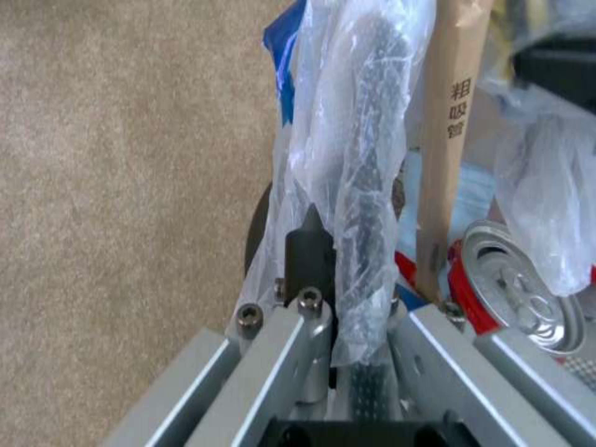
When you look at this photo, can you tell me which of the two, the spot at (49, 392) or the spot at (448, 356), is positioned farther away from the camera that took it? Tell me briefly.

Probably the spot at (49, 392).

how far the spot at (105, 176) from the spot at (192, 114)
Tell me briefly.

~6 in

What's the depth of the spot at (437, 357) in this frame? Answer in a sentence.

Its depth is about 3 in.

